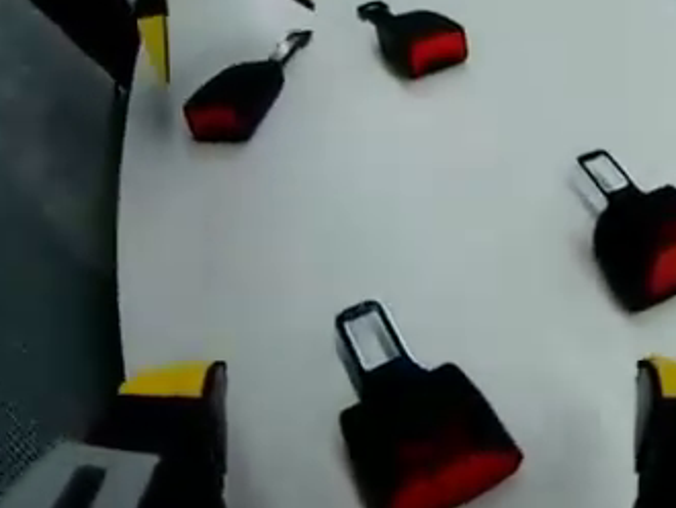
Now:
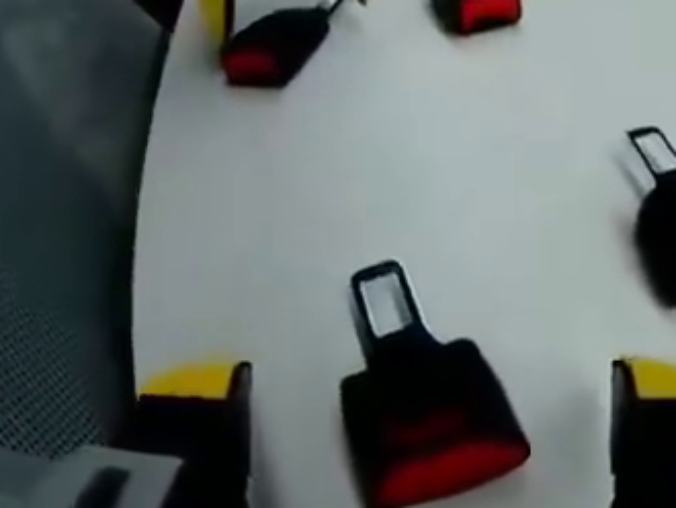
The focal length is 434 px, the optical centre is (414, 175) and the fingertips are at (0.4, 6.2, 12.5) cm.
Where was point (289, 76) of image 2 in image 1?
[251, 130]
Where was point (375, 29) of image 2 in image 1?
[329, 77]
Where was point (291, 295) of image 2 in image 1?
[277, 338]
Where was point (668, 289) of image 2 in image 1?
[627, 298]
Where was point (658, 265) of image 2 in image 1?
[616, 276]
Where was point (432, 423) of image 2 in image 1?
[430, 441]
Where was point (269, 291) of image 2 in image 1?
[255, 336]
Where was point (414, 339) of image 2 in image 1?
[402, 369]
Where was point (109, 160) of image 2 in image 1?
[78, 215]
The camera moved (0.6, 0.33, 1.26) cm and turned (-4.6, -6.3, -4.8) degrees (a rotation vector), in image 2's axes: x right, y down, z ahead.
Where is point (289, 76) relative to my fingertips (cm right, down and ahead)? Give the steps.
In image 1: (251, 130)
Lens distortion: too large to triangulate
Depth ≈ 26.9 cm
Right of the camera ≈ -8.1 cm
Down from the camera ≈ -6.4 cm
From the fingertips = (right, down, depth) - fingertips = (-8.1, -6.4, 26.9) - (0.4, 6.2, 12.5) = (-8.5, -12.6, 14.4) cm
Between the fingers? no
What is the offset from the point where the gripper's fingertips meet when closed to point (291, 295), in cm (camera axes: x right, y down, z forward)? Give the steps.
In image 1: (277, 338)
Lens distortion: too large to triangulate
Depth ≈ 17.0 cm
Right of the camera ≈ -5.1 cm
Down from the camera ≈ 5.0 cm
From the fingertips = (right, down, depth) - fingertips = (-5.1, 5.0, 17.0) - (0.4, 6.2, 12.5) = (-5.5, -1.2, 4.5) cm
Between the fingers? no
